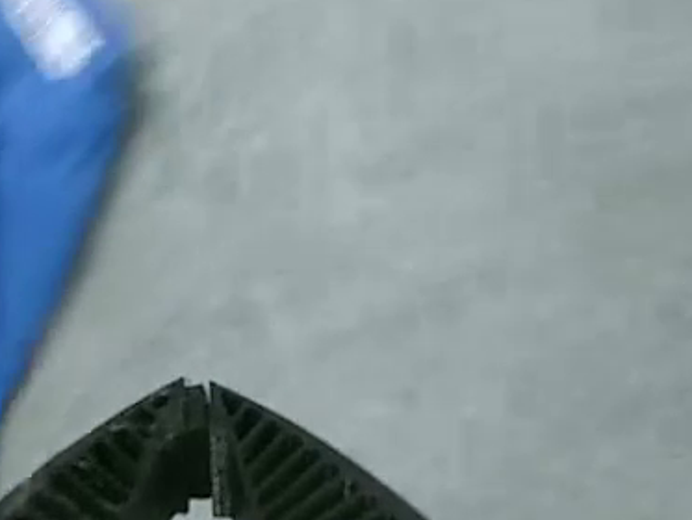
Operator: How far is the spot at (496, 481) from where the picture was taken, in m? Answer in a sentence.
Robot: The z-distance from the camera to the spot at (496, 481) is 0.30 m.
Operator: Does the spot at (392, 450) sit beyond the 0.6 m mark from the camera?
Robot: no
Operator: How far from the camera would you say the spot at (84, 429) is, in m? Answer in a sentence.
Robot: From the lens, the spot at (84, 429) is about 0.28 m away.
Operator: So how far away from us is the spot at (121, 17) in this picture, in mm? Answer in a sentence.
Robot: Seen from the camera, the spot at (121, 17) lies at a depth of 276 mm.
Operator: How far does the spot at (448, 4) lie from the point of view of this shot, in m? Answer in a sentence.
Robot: The spot at (448, 4) lies at roughly 0.29 m from the camera.
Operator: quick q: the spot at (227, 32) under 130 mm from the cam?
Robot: no
